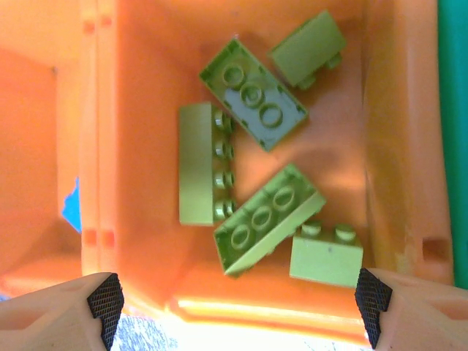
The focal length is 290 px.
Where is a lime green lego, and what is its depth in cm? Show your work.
Pixel: (259, 102)
Endpoints: (215, 57), (288, 132)
Size in pixels = √((288 - 215)² + (132 - 57)²) = 105 px
Real size ≈ 6.2 cm
Depth = focal length · real size / size in pixels = 290 · 6.2 / 105 = 17.1 cm
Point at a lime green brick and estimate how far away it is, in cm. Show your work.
Pixel: (327, 257)
Endpoints: (292, 248), (362, 258)
Size in pixels = √((362 - 292)² + (258 - 248)²) = 71 px
Real size ≈ 3.1 cm
Depth = focal length · real size / size in pixels = 290 · 3.1 / 71 = 12.7 cm
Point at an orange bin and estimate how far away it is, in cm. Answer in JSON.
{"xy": [95, 117], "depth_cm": 11.5}
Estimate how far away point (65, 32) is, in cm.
17.4
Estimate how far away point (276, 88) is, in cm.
15.9
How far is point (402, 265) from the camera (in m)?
0.091
